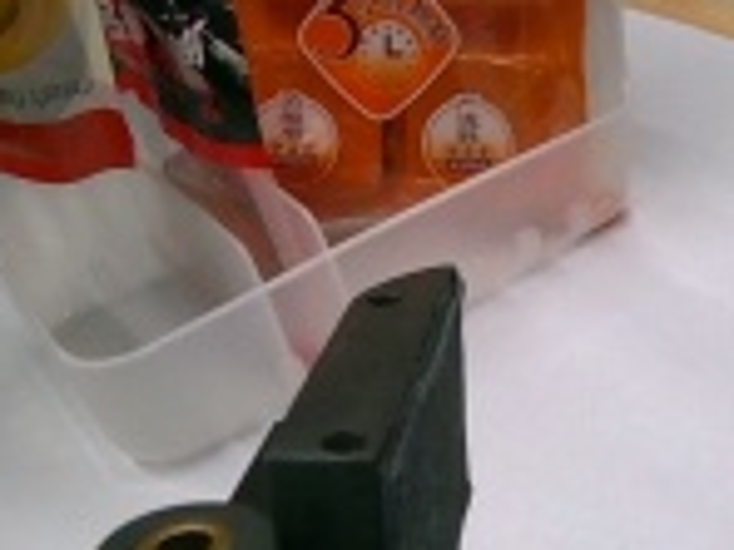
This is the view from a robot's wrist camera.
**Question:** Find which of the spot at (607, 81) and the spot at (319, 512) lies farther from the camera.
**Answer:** The more distant is the spot at (607, 81).

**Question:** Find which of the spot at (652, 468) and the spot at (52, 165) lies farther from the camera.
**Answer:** The more distant is the spot at (52, 165).

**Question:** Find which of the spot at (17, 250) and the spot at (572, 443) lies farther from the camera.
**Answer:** The more distant is the spot at (17, 250).

